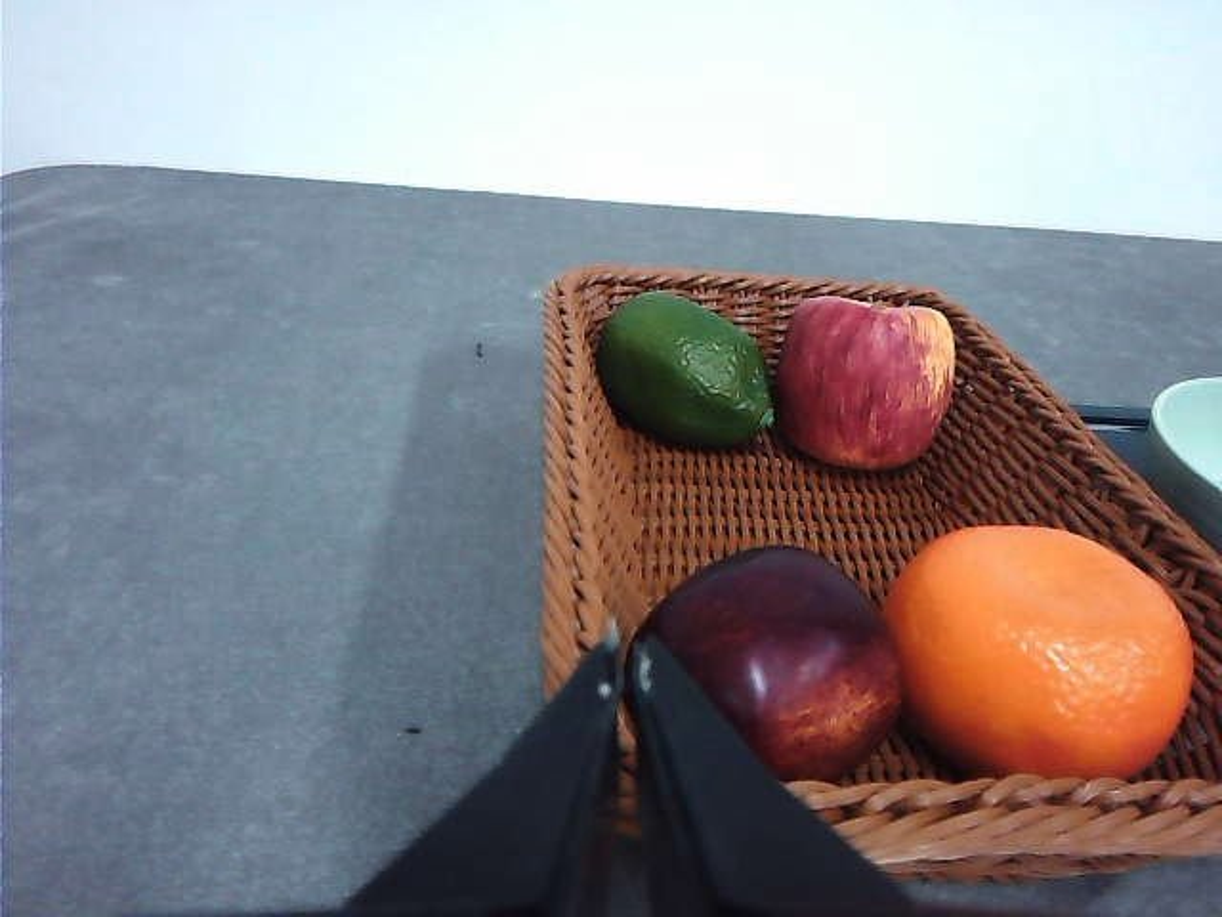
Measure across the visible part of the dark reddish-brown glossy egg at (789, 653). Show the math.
Actual span ≈ 5.8 cm
Edges: (707, 568), (877, 744)
Span in pixels = √((877 - 707)² + (744 - 568)²) = 245 px
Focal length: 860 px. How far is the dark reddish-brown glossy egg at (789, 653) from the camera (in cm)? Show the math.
Depth = focal length × actual span / span in pixels = 860 × 5.8 / 245 = 20.4 cm
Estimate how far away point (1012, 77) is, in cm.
68.6
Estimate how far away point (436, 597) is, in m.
0.304
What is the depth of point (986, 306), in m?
0.594
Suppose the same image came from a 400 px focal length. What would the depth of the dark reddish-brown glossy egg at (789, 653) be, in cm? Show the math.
Depth = focal length × actual span / span in pixels = 400 × 5.8 / 245 = 9.5 cm
